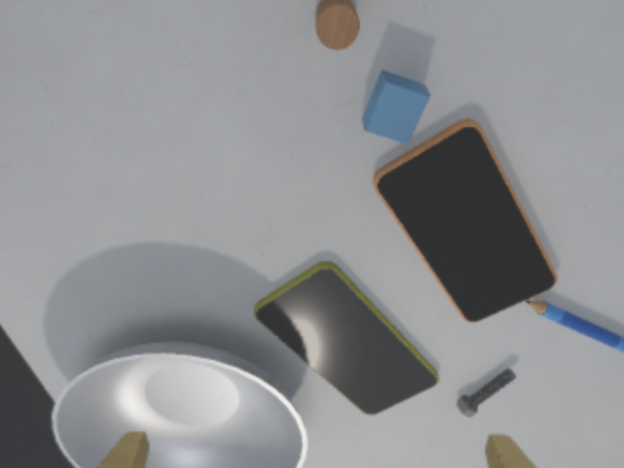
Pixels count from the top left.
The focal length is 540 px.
Q1. Which lies nearer to the arm's fingertips, the phone at (346, 338) or the cylinder?
A1. the cylinder

Q2. For the next grasp on the bowl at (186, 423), shift left or shift right?
A2. left

Q3. Is the bowl still farther away than 300 mm along the line the tool tip is pointing? (yes/no)
A3. no

